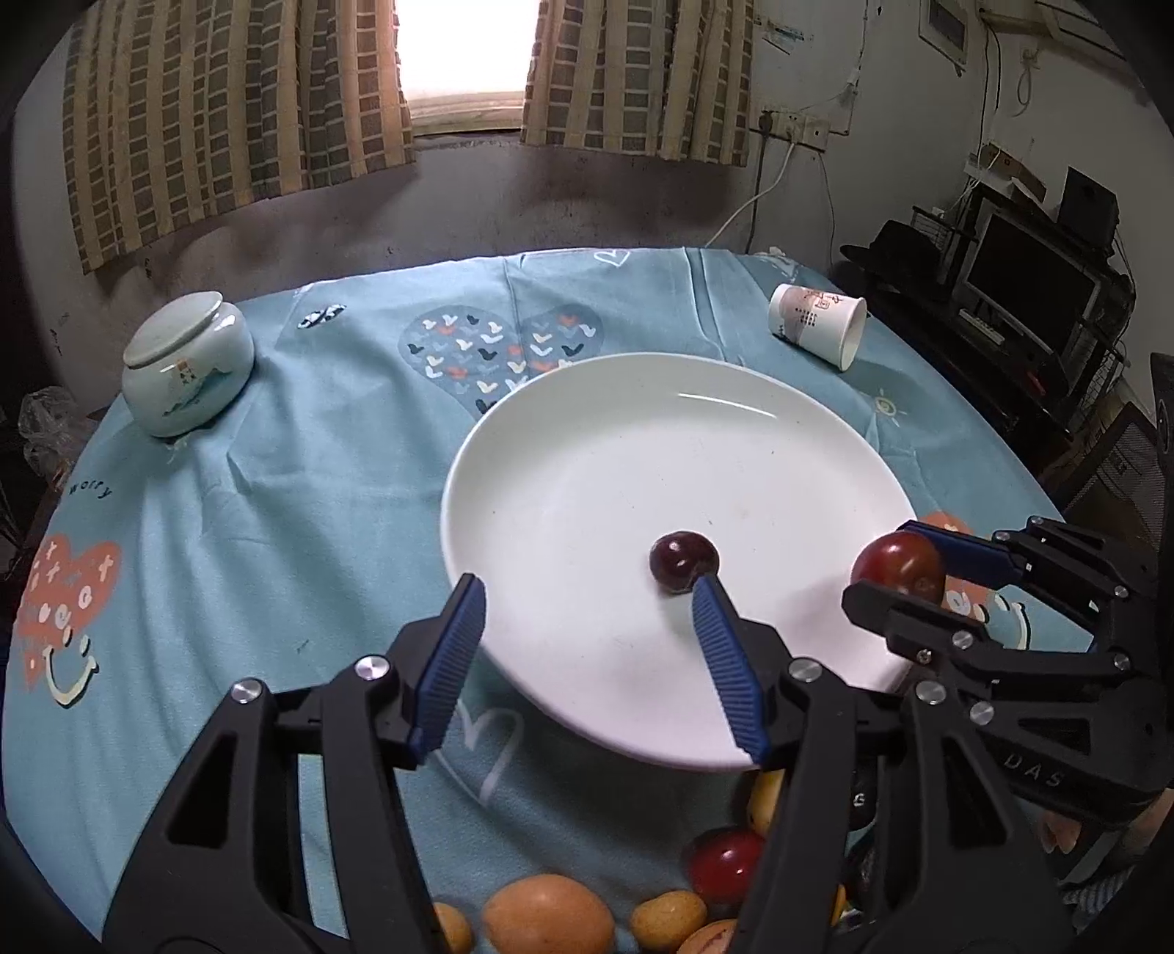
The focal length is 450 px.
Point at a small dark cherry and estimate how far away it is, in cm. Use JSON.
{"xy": [684, 562], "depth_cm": 19.0}
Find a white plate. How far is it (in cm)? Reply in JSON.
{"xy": [661, 441], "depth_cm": 28.0}
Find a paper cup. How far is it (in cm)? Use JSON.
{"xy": [819, 323], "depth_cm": 34.7}
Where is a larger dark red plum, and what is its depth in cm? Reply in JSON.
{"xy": [899, 562], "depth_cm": 12.7}
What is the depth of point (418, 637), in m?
0.089
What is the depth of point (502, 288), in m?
0.400
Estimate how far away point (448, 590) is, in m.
0.202
